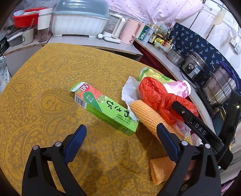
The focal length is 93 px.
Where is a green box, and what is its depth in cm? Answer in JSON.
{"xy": [105, 106], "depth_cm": 18.3}
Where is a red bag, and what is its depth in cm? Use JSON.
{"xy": [155, 96], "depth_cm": 19.7}
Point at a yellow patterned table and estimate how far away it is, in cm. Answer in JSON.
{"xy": [45, 90], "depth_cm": 17.3}
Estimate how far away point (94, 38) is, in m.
0.549
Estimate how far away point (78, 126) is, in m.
0.165
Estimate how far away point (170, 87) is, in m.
0.229
